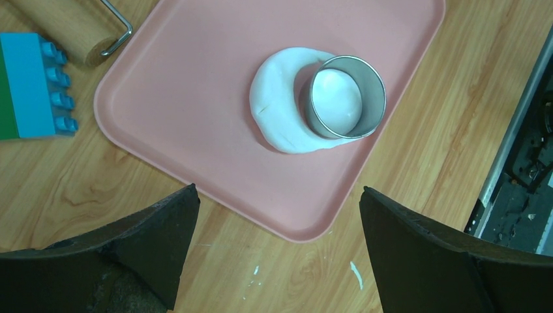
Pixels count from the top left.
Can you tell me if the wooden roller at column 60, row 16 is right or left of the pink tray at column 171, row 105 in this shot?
left
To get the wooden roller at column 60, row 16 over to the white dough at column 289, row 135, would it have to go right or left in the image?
right
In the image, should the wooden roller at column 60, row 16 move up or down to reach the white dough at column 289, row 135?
down
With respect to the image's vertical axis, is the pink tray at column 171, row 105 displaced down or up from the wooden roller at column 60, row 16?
down
